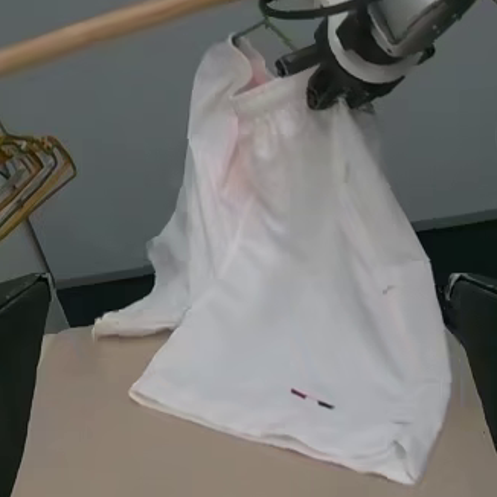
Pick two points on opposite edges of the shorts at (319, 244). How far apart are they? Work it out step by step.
Actual size ≈ 27.1 cm
Endpoints: (243, 437), (371, 117)
Apparent size = √((371 - 243)² + (437 - 117)²) = 345 px
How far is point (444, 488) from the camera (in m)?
0.327
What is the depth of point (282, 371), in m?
0.472
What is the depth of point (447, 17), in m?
0.361
